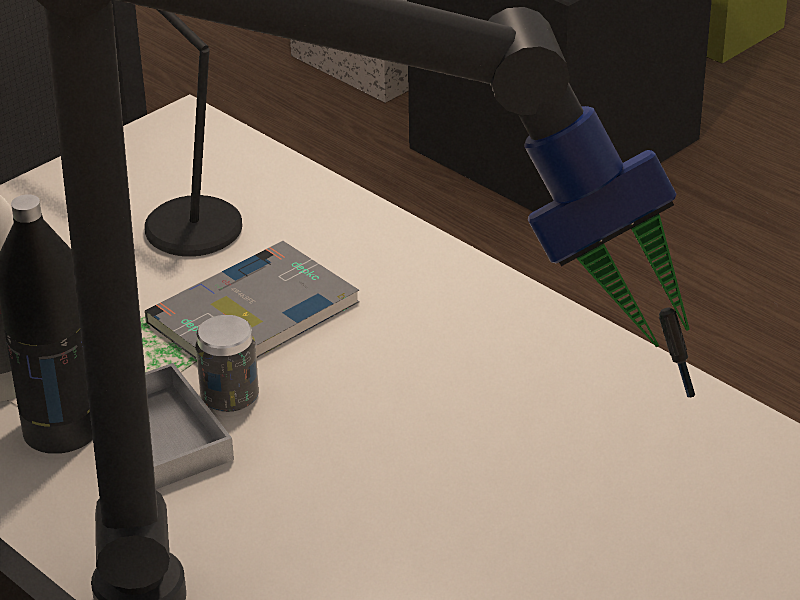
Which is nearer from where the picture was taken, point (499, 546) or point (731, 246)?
point (499, 546)

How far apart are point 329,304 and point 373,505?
1.140 ft

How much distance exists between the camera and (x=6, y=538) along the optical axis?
2.060 meters

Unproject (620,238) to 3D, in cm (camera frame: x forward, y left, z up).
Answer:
(356.9, -41.0, 11.4)

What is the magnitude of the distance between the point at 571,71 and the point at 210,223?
43.66 inches

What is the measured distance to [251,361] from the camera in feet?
7.208

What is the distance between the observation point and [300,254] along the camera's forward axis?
8.016 feet

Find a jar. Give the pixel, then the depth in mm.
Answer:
[227, 363], 2176 mm

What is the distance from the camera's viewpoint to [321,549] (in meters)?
2.038

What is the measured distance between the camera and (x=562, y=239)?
72.07 inches

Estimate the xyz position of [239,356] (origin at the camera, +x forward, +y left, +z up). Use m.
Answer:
(2.179, 0.182, -0.064)

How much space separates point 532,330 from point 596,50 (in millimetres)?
1225

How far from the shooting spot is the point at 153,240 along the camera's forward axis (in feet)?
8.161

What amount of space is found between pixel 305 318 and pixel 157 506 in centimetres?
46.2

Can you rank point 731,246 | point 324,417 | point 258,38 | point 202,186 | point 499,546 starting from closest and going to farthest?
point 499,546, point 324,417, point 202,186, point 731,246, point 258,38

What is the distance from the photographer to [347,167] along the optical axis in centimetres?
378.4

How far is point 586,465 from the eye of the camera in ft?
7.018

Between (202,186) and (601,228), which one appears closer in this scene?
(601,228)

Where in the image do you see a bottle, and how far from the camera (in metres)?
[43,332], 2.066 metres
